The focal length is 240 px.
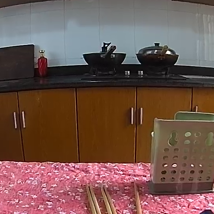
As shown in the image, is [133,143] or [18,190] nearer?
[18,190]

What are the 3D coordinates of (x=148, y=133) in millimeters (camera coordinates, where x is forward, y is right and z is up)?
(1584, 274, -168)

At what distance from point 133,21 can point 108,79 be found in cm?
74.7

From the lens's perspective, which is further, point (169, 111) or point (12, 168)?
point (169, 111)

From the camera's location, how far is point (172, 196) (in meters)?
0.41

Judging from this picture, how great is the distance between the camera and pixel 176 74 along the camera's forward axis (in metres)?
2.10

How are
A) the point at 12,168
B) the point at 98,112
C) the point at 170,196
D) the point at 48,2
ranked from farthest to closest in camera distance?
1. the point at 48,2
2. the point at 98,112
3. the point at 12,168
4. the point at 170,196

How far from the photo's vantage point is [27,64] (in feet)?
6.46

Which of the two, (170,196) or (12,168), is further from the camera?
(12,168)

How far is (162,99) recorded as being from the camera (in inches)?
61.08

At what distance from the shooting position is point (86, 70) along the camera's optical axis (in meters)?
2.05

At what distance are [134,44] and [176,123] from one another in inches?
68.98

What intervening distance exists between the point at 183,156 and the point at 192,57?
1872mm

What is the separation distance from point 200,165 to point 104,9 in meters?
1.86

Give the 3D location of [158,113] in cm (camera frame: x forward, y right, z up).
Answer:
(156.4, 33.4, -3.9)

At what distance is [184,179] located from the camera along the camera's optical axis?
415 millimetres

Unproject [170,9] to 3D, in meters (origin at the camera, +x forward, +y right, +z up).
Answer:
(2.013, 0.567, 0.895)

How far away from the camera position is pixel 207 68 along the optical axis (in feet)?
6.88

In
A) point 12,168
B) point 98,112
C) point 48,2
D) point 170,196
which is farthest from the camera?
point 48,2

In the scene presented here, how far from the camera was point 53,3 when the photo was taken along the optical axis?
196.8 cm

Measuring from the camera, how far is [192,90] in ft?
5.08

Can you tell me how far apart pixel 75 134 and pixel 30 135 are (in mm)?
303

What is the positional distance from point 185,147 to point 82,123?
1.19 m
